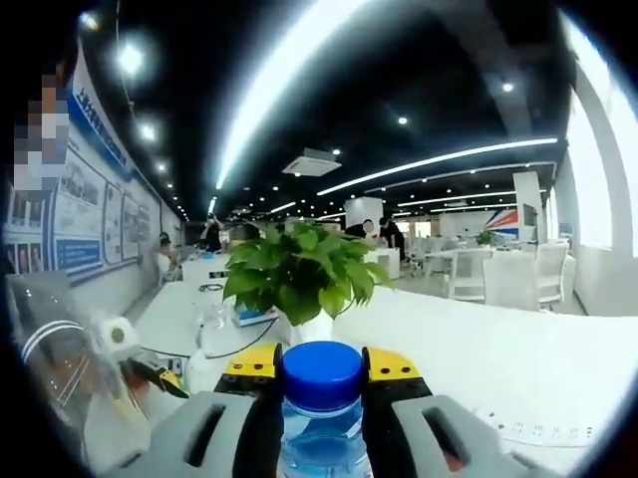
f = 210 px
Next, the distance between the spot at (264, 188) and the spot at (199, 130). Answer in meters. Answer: about 2.65 m
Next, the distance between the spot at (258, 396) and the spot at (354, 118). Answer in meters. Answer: about 3.20 m
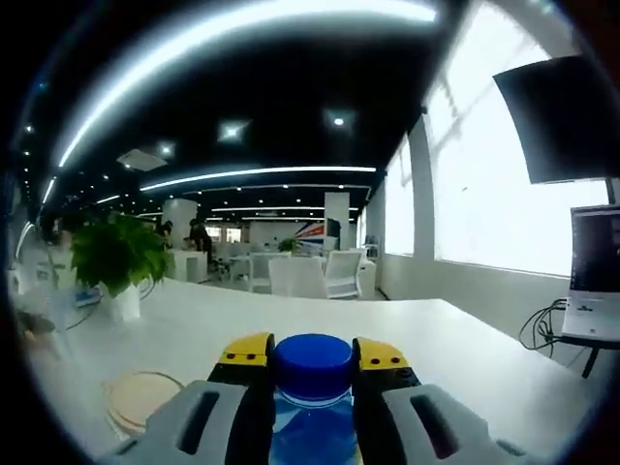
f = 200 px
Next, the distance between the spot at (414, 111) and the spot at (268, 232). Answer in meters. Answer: about 4.22 m
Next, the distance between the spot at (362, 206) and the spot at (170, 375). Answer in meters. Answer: about 5.32 m
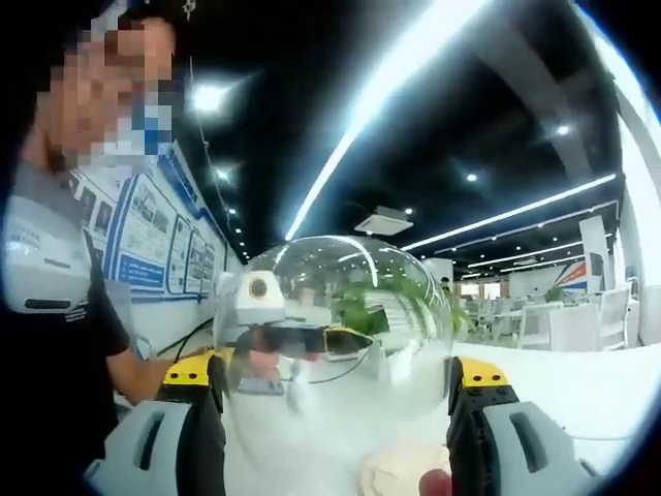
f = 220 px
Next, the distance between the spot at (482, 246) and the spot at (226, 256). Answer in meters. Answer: about 6.73 m
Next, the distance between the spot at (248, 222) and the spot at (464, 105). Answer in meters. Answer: about 4.70 m
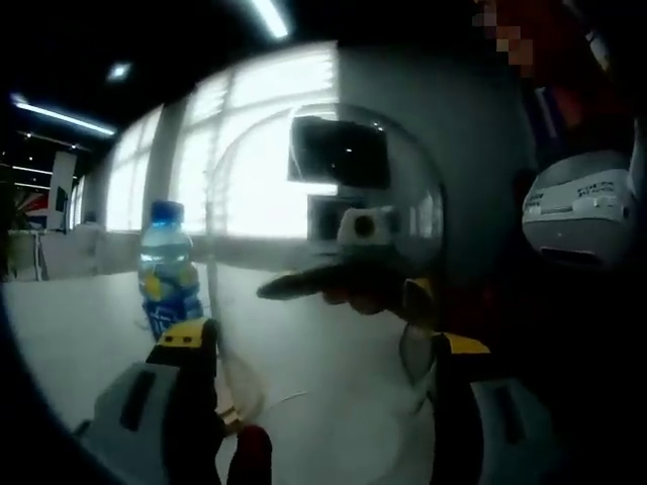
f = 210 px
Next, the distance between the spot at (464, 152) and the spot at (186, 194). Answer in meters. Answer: about 2.33 m
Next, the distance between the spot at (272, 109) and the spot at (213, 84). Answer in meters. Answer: about 1.06 m
